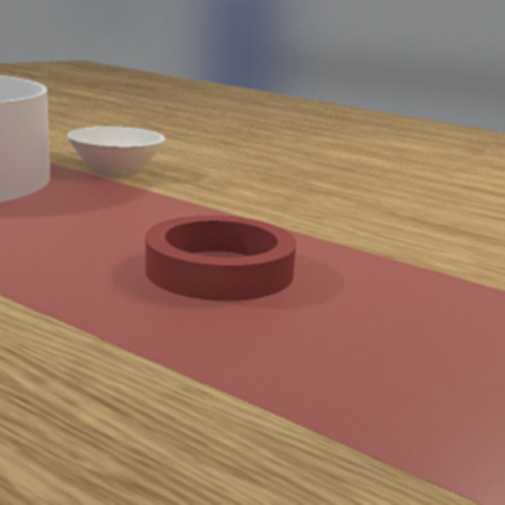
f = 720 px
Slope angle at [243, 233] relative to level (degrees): 90
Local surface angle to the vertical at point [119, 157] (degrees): 34
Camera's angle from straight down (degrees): 70
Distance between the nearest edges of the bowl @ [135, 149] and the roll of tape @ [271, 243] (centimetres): 18
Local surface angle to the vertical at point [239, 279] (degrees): 0
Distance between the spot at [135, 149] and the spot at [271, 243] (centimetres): 24
